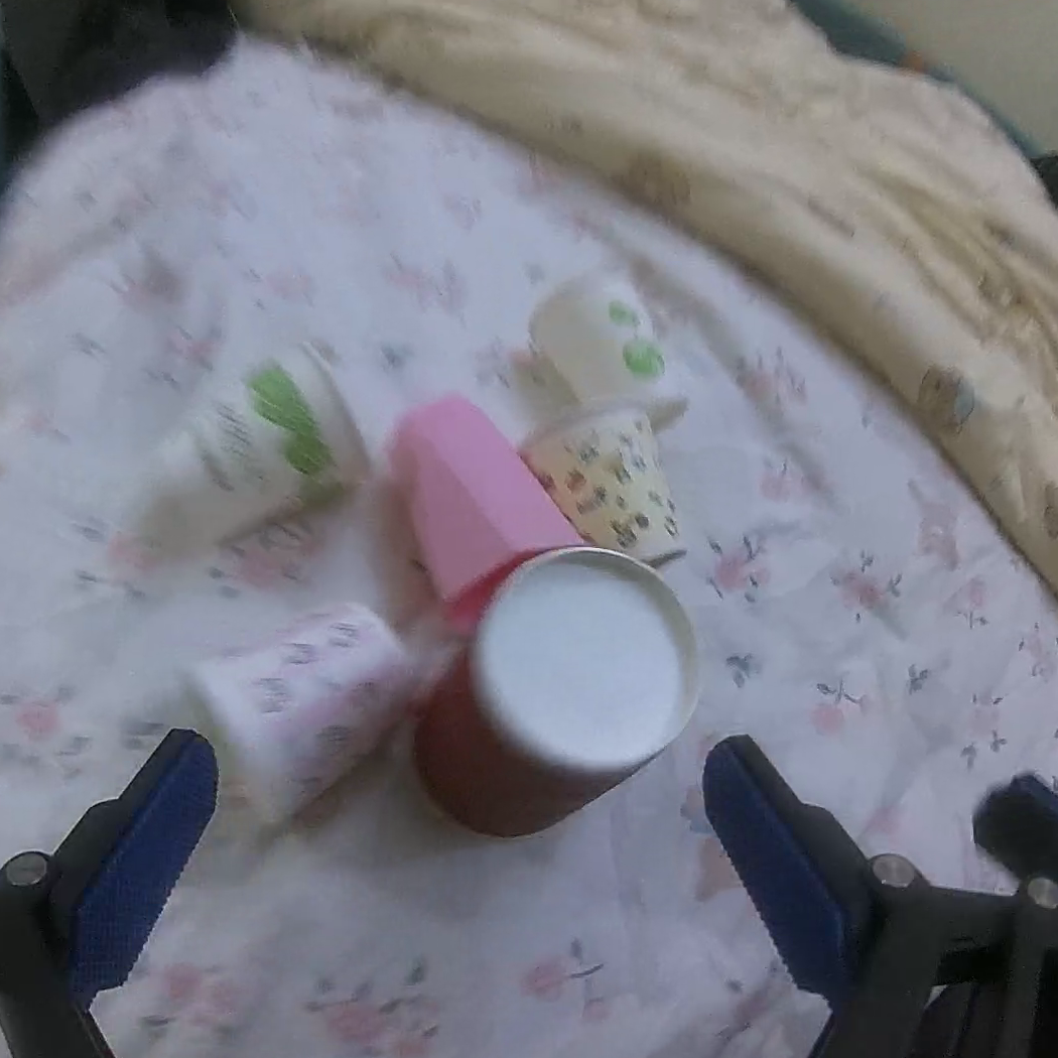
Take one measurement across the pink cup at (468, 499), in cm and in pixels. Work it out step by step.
Real size: about 5.7 cm
Edges: (413, 539), (522, 461)
Size in the image = sqrt((522 - 413)^2 + (539 - 461)^2) = 134 px
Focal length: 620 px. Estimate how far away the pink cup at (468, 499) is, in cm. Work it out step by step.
Distance from the camera = focal length * real size / size in the image = 620 * 5.7 / 134 = 26.4 cm
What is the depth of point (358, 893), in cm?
22.1
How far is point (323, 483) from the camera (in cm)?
26.4
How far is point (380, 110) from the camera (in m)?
0.48
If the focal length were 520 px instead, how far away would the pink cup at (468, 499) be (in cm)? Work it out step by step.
Distance from the camera = focal length * real size / size in the image = 520 * 5.7 / 134 = 22.1 cm
